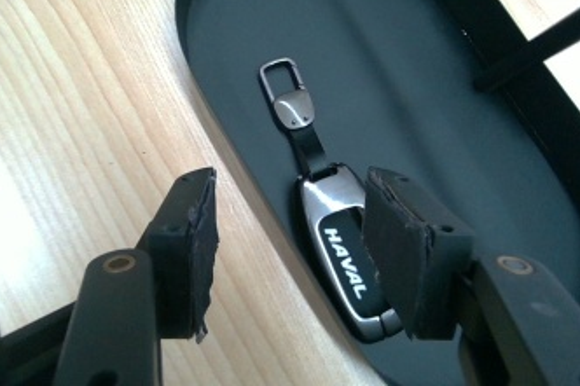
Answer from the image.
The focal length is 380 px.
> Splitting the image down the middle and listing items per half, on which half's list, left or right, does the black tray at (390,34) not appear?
left
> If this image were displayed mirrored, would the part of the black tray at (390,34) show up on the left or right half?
left
